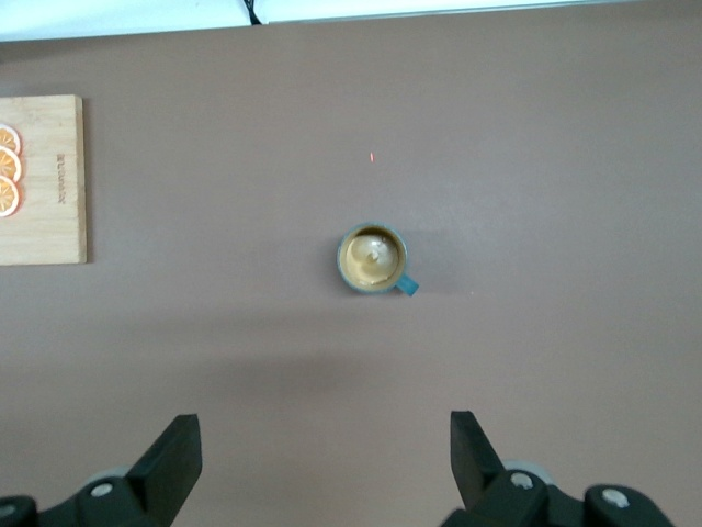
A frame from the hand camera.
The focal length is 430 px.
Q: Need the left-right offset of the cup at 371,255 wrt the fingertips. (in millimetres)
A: 39 millimetres to the right
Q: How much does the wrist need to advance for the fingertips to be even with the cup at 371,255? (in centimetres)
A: 42.3 centimetres
